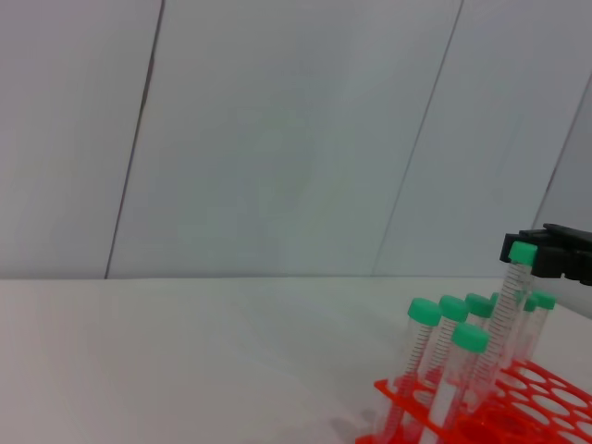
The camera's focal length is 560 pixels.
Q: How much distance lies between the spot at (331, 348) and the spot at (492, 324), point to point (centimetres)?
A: ~18.3 centimeters
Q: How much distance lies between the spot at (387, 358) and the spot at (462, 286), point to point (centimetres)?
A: ~36.9 centimeters
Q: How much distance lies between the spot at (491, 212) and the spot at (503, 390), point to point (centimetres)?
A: ~51.6 centimeters
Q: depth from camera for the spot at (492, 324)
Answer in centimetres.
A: ~41.2 centimeters
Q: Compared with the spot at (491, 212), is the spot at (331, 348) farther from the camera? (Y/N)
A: N
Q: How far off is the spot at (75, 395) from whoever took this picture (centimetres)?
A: ~37.8 centimeters
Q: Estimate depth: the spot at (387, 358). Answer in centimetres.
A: ~56.5 centimeters
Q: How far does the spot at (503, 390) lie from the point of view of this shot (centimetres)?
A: ~43.8 centimeters
